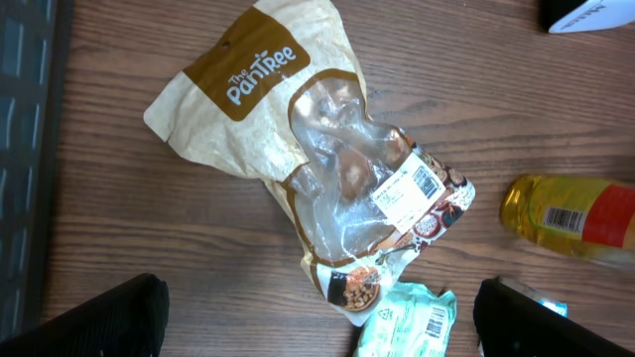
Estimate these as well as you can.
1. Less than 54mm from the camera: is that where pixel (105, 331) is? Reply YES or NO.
NO.
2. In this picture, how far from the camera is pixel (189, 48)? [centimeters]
23.6cm.
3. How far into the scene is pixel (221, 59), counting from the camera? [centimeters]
21.4cm.
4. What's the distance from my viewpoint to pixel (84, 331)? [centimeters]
6.6cm.
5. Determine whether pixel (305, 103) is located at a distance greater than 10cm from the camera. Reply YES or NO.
YES.
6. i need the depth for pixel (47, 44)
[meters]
0.182m.
